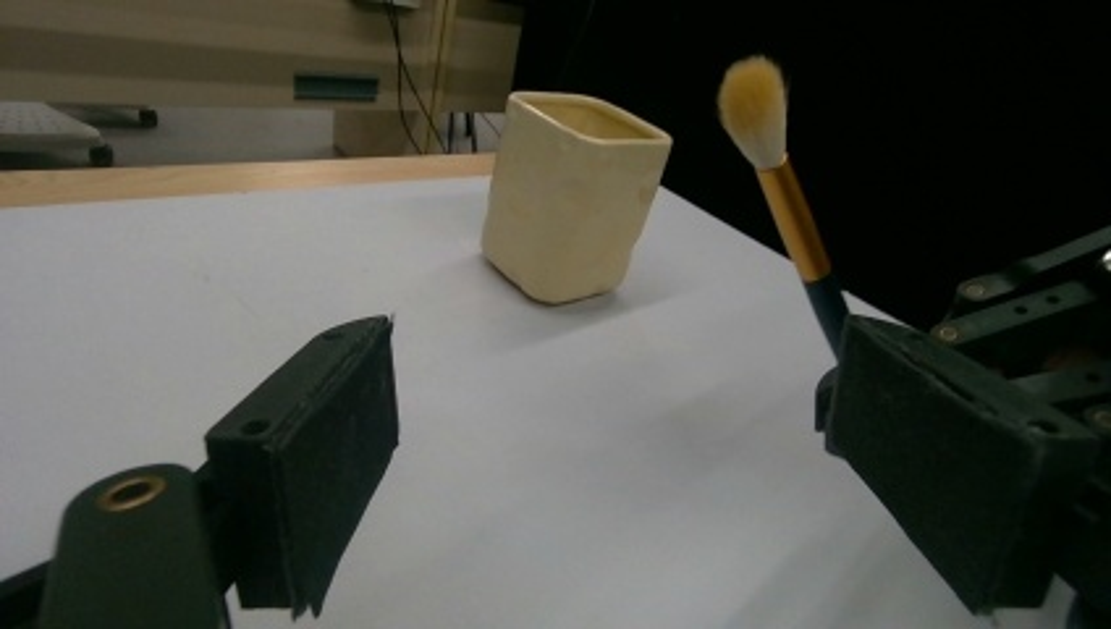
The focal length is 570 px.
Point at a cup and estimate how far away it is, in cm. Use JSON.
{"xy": [580, 161], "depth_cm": 29.9}
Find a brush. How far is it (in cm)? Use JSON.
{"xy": [753, 93], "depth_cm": 10.5}
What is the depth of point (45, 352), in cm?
23.5
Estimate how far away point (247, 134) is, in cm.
193.5
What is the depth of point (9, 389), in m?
0.217
